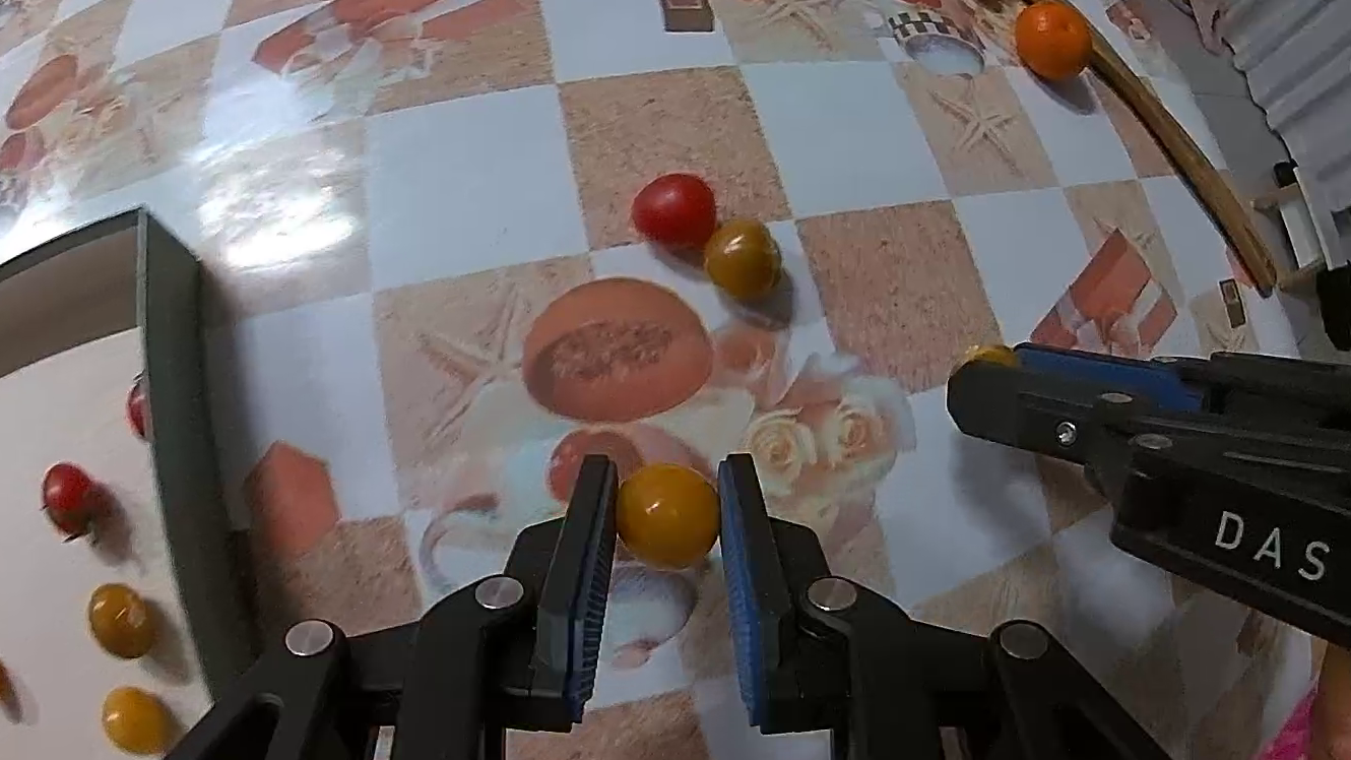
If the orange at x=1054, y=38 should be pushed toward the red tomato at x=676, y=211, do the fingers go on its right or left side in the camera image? right
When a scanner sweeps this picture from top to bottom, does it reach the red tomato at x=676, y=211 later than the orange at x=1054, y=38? yes
